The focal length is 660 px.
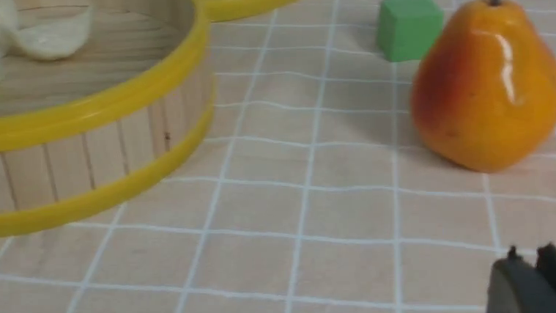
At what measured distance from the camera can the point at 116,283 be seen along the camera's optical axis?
313mm

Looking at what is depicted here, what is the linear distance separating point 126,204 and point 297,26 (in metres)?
0.230

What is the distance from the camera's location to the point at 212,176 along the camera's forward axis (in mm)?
376

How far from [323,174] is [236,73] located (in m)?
0.126

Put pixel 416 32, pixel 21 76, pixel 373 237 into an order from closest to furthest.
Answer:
pixel 373 237, pixel 21 76, pixel 416 32

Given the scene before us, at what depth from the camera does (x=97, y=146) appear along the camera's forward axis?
1.093ft

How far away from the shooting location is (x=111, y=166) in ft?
1.132

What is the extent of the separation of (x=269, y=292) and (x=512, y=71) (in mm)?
160

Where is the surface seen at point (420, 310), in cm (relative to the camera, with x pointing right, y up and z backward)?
(6.3, -6.8, -29.8)

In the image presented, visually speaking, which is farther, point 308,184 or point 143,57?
point 143,57

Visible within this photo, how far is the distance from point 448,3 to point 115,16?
0.267 m

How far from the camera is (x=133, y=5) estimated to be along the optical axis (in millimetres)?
466

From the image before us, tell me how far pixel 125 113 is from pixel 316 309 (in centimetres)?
13.5

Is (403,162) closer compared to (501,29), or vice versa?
(501,29)

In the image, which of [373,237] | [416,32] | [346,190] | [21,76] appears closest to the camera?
[373,237]

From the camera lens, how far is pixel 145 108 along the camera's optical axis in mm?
343

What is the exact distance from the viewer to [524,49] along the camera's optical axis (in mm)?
330

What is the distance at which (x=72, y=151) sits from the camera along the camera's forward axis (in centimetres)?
32.7

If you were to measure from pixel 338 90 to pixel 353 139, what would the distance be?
0.187ft

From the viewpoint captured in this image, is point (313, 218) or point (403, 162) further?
point (403, 162)

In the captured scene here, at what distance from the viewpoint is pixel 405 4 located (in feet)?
1.543

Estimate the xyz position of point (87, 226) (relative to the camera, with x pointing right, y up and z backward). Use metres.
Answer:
(-0.099, -0.037, -0.345)

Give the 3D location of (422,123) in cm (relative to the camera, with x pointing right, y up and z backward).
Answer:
(8.0, 1.8, -36.7)
